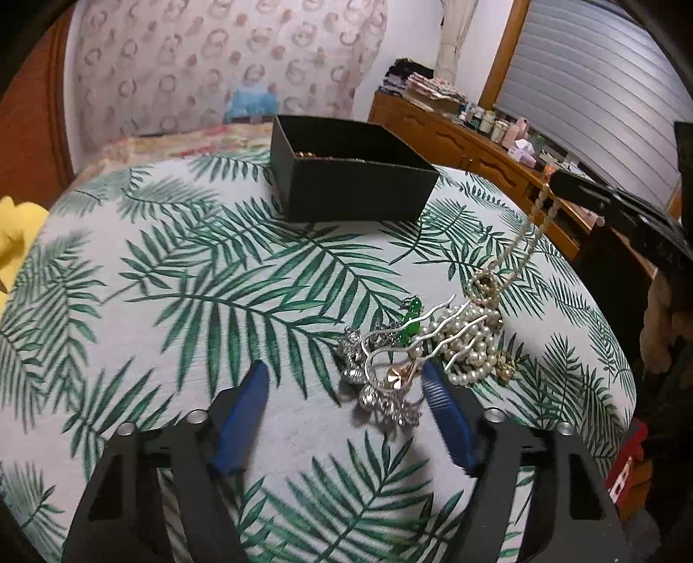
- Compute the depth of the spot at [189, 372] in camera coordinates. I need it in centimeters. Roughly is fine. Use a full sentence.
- Along the camera's viewing axis, the spot at [189, 372] is 11 cm out.
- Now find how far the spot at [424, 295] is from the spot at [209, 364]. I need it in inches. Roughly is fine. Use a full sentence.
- The segment joining the spot at [209, 364] and the spot at [424, 295] has a length of 6 in.
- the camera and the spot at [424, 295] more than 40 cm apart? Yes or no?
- No.
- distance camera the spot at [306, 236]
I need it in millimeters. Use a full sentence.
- Seen from the camera, the spot at [306, 236] lies at a depth of 197 mm.
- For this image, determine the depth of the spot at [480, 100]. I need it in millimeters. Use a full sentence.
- Along the camera's viewing axis, the spot at [480, 100] is 1362 mm out.
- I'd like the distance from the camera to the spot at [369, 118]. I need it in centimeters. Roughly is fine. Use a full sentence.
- Measured from the camera, the spot at [369, 118] is 194 cm away.
